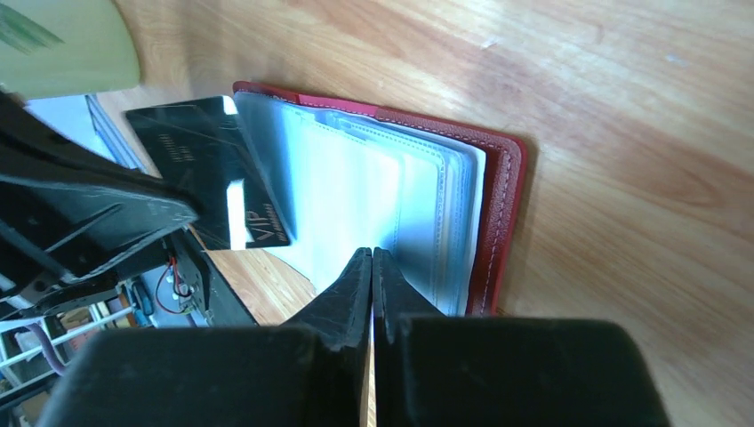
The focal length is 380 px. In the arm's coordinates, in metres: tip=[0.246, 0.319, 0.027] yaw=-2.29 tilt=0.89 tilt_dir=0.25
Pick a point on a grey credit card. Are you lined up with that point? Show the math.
Grey credit card: at (187, 131)
Spot straight below the gripper: (388, 242)
Offset right in the picture: about -0.086 m
Offset up in the picture: about 0.040 m
Picture right, in the arm's axes = (cos(yaw), sin(yaw)) = (cos(-2.29), sin(-2.29)) = (-0.659, -0.752)
Picture up, in the arm's axes = (-sin(yaw), cos(yaw)) = (0.752, -0.659)
Move = offset right * picture right + offset up * picture up = -0.086 * (-0.659, -0.752) + 0.040 * (0.752, -0.659) = (0.087, 0.038) m
Target = tip + move = (0.246, 0.319) + (0.087, 0.038) = (0.333, 0.357) m
Length of the move = sqrt(0.087^2 + 0.038^2) = 0.095 m
Lined up (within 0.02 m)? 0.095 >= 0.02, so no
